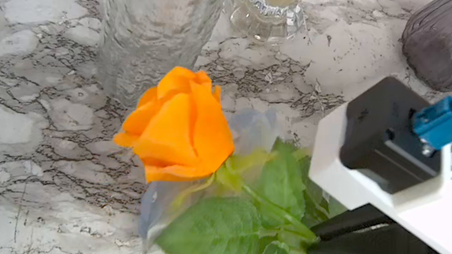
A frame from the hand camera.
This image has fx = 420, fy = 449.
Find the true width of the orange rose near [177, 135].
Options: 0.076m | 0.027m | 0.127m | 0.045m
0.045m

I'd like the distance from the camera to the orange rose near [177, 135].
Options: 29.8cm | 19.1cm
19.1cm

